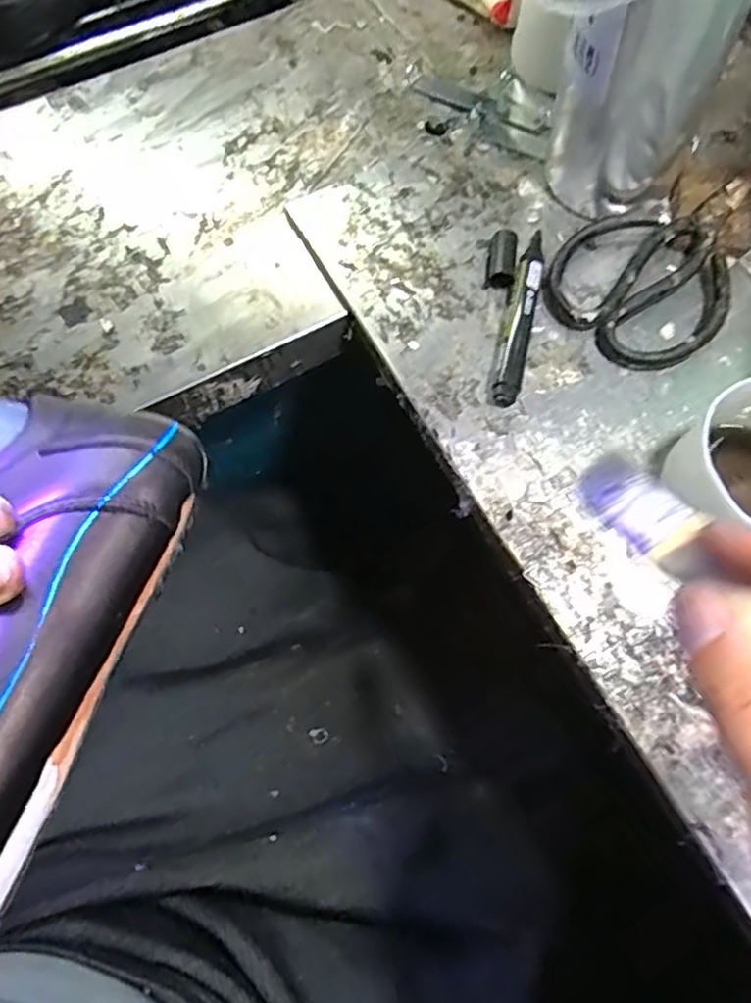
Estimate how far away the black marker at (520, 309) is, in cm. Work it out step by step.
Edge pixels: (536, 232), (501, 408)
Physical size parallel to the image plane ≈ 11.0 cm
Apparent size = √((536 − 501)² + (408 − 232)²) = 179 px
Focal length ≈ 650 px
Depth = focal length × physical size / apparent size = 650 × 11.0 / 179 = 39.9 cm
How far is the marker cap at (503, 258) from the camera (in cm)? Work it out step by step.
Edge pixels: (504, 228), (498, 289)
Physical size parallel to the image plane ≈ 3.9 cm
Apparent size = √((504 − 498)² + (289 − 228)²) = 61 px
Depth = focal length × physical size / apparent size = 650 × 3.9 / 61 = 41.6 cm
